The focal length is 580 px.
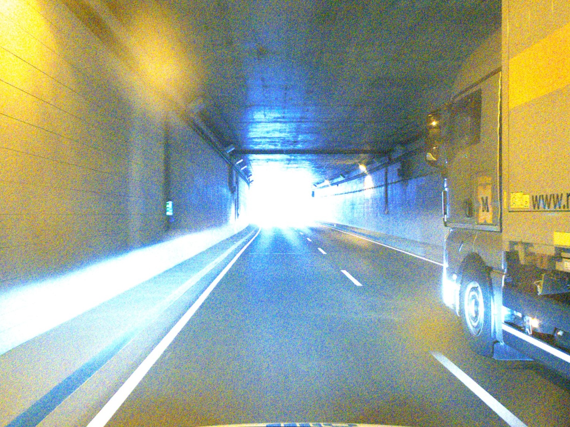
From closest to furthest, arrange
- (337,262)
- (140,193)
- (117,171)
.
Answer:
(117,171)
(140,193)
(337,262)

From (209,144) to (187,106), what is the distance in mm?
5186

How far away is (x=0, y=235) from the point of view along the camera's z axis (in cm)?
529

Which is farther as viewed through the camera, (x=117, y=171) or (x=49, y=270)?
(x=117, y=171)

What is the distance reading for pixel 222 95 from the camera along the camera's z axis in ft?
53.2

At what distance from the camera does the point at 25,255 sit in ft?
19.2

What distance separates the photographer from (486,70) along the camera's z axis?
20.9 feet

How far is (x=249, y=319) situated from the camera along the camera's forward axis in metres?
8.36

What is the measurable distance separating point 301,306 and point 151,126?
16.6ft

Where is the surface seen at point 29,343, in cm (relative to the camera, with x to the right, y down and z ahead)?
(-261, 127, 586)

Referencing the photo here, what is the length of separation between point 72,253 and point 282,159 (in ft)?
99.2

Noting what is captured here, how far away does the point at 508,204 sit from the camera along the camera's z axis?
550cm

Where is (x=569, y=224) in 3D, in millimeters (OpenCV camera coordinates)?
(2155, 82, 4376)

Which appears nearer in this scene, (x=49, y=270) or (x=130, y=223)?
(x=49, y=270)

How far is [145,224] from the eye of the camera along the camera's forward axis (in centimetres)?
1122

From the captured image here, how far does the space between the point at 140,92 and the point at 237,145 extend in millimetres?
17575

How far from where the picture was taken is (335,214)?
5871cm

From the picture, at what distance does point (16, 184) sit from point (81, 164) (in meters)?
1.95

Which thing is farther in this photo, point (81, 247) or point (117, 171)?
point (117, 171)

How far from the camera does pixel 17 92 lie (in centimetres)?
563

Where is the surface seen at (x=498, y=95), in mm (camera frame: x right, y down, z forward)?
(2172, -1152, 5868)

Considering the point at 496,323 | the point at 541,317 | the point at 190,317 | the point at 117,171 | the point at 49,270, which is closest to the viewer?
the point at 541,317

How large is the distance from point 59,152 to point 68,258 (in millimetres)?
1247
